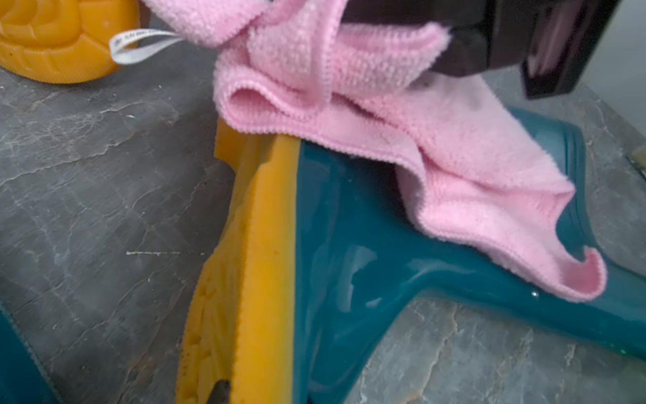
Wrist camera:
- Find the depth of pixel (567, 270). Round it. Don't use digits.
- nineteen centimetres
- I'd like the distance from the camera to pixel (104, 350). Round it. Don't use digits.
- twelve centimetres
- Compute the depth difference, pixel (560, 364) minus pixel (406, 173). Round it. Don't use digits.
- seven centimetres
